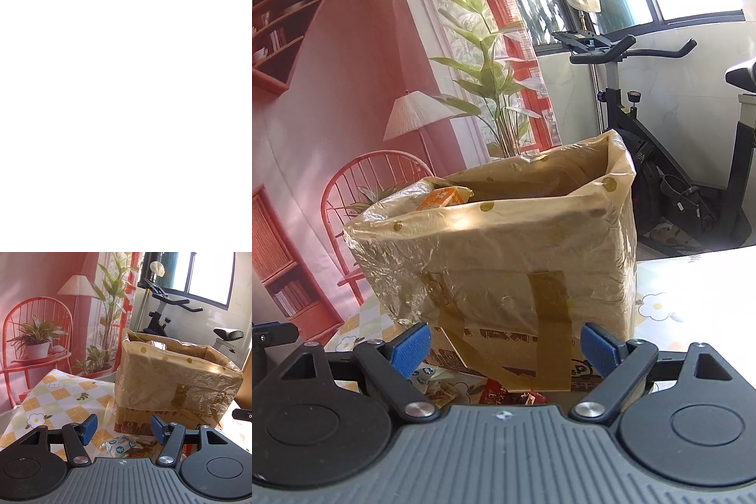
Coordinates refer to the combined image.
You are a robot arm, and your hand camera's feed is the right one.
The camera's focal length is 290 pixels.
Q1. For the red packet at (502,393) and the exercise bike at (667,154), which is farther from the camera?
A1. The exercise bike

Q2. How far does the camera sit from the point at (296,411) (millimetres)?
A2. 46 mm

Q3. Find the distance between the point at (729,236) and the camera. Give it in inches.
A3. 30.1 in

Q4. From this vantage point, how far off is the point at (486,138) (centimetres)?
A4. 94.0 cm

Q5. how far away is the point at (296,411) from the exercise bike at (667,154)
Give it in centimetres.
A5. 115.0 cm

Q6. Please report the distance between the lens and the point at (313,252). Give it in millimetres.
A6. 818 mm

